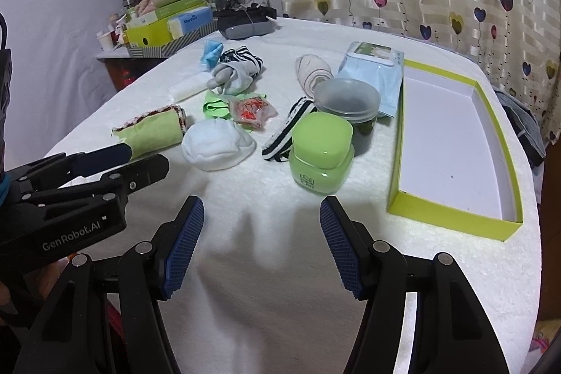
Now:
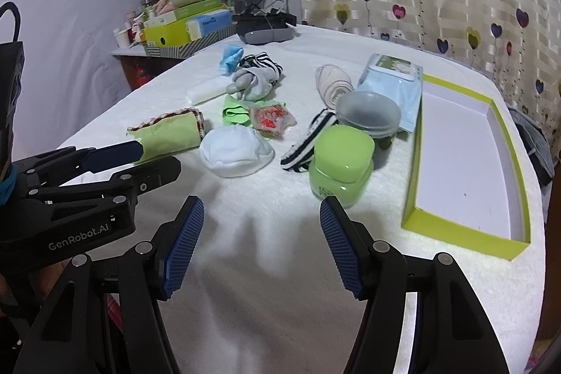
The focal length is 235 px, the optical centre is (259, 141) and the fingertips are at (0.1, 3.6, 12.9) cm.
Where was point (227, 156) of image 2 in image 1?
[207, 149]
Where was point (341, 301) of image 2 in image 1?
[328, 288]
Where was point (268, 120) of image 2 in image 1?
[248, 112]
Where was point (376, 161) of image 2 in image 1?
[358, 146]
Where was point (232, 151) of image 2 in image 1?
[212, 144]
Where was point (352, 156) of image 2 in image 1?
[331, 142]
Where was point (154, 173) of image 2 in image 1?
[143, 171]
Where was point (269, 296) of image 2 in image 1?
[259, 288]
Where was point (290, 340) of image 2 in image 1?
[279, 330]
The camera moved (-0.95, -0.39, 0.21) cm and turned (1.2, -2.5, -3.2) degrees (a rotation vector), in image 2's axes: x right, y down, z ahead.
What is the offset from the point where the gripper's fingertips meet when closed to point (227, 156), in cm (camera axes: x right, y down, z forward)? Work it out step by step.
Match in image 1: (207, 149)
Lens distortion: small
Without the rotation = (207, 149) rotated by (-1.2, 2.5, 3.2) degrees = (217, 151)
Disparity in x = 217 - 227 = -10 px
Pixels from centre = 217 - 259 = -42 px
Depth = (focal length × move right - pixels from centre × move ahead) / disparity = (235 × (-0.95) - (-42) × 0.21) / (-10) = (-223.25 - (-8.82)) / (-10) = -214.43 / (-10) = 21.4 cm
Right of the camera = (x - centre x) × depth / focal length = (227 - 259) × 21.4 / 235 = -2.9 cm
Down from the camera = (y - centre y) × depth / focal length = (156 - 141) × 21.4 / 235 = 1.4 cm
From the fingertips = (right, down, depth) - fingertips = (-2.9, 1.4, 21.4) - (0.1, 3.6, 12.9) = (-3.0, -2.2, 8.5) cm
Is that point where the fingertips would close? no
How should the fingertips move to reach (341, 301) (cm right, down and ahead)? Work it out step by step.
Match in image 1: (328, 288)
Lens distortion: too large to triangulate
Depth by eye ≈ 13.7 cm
Right of the camera ≈ 6.1 cm
Down from the camera ≈ 12.0 cm
From the fingertips = (right, down, depth) - fingertips = (6.1, 12.0, 13.7) - (0.1, 3.6, 12.9) = (6.0, 8.4, 0.8) cm
Is that point where the fingertips would close? no
